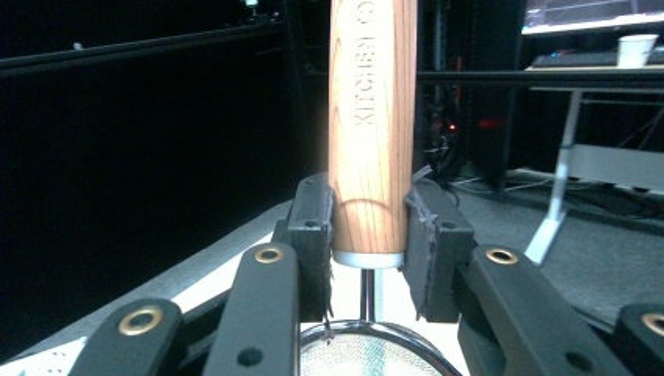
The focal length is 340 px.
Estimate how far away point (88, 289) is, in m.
1.213
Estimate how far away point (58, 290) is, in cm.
114.8
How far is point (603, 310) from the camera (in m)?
1.066
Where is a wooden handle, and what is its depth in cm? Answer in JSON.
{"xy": [375, 24], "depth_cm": 9.0}
